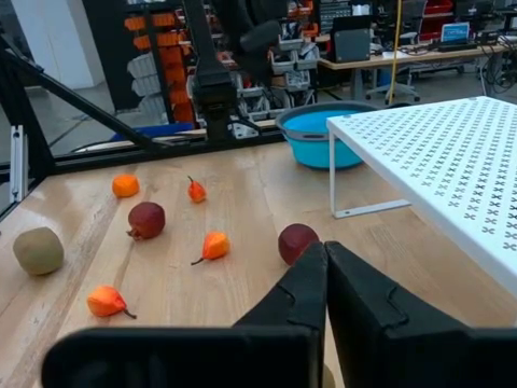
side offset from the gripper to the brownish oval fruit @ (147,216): 20 cm to the left
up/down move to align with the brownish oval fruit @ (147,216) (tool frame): 13 cm down
